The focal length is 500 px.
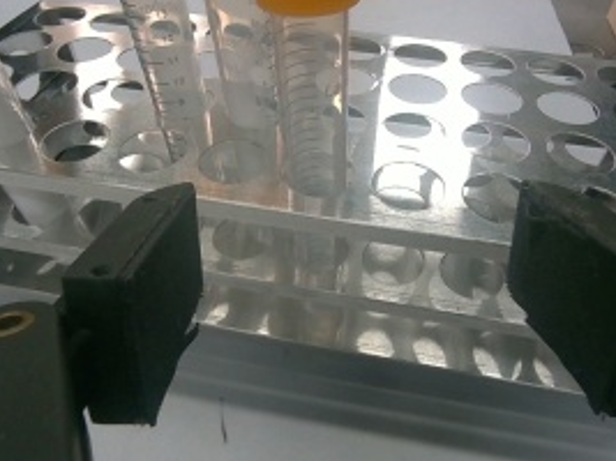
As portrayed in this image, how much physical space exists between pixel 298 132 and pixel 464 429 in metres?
0.107

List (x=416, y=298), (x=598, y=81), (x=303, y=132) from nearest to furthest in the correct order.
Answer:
(x=303, y=132), (x=416, y=298), (x=598, y=81)

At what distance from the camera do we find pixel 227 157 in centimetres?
13.6

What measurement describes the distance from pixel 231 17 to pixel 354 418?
4.87 inches

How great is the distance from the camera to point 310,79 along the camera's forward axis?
0.109 m

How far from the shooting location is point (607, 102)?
0.156 meters

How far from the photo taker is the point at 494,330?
139 millimetres

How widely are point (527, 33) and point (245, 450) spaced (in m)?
0.332

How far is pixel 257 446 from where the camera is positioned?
0.513ft

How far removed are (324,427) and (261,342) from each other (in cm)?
3.7

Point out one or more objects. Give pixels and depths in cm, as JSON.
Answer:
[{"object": "metal rack", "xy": [571, 93], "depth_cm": 16.2}]

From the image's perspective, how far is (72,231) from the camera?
6.07 inches

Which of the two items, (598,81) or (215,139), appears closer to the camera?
(215,139)

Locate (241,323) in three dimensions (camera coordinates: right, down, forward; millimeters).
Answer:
(-21, 30, 161)

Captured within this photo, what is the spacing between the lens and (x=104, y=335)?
0.234 ft

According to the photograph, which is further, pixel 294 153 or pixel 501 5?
pixel 501 5

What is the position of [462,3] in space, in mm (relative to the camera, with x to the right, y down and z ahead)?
(120, -176, 381)

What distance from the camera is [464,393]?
0.167 m
